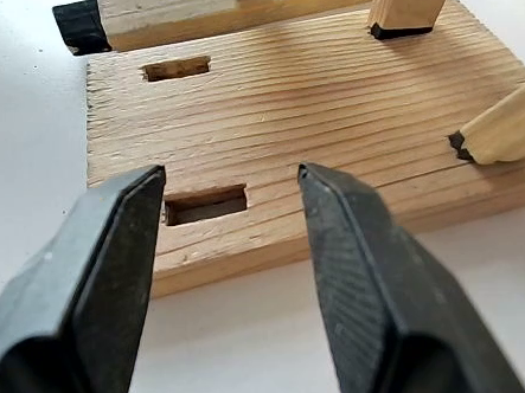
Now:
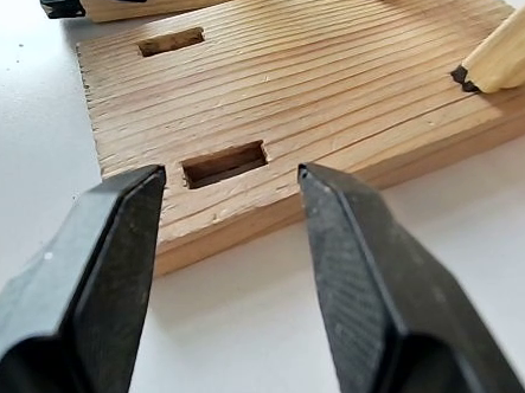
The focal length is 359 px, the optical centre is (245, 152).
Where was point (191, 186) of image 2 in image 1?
[169, 223]
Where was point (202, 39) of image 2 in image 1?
[207, 69]
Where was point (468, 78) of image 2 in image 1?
[464, 146]
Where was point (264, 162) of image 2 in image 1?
[244, 207]
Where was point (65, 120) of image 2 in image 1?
[69, 132]
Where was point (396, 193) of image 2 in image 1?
hidden
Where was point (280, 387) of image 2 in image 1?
out of view
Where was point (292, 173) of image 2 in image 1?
[267, 224]
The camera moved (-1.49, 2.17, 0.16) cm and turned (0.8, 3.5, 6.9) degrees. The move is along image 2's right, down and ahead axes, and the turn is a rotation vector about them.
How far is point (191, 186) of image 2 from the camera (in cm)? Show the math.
Same point in image 1: (169, 223)
Lens distortion: small
Corrected for the turn = (169, 223) rotated by (-0.8, -3.5, -6.9) degrees = (155, 239)
Shift in y = 239 − 186 = 53 px
Pixels from centre = 239 − 152 = 87 px
Depth = (focal length × move down − pixels from centre × move ahead) ÷ shift = (359 × 2.17 − 87 × 0.16) ÷ 53 = (779.03 − 13.92) ÷ 53 = 765.11 ÷ 53 = 14.4 cm
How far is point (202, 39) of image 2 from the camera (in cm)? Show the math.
Same point in image 1: (207, 69)
Lens distortion: small
Corrected for the turn = (207, 69) rotated by (-0.8, -3.5, -6.9) degrees = (175, 80)
Shift in y = 80 − 39 = 41 px
Pixels from centre = 80 − 152 = -72 px
Depth = (focal length × move down − pixels from centre × move ahead) ÷ shift = (359 × 2.17 − (-72) × 0.16) ÷ 41 = (779.03 − (-11.52)) ÷ 41 = 790.55 ÷ 41 = 19.3 cm
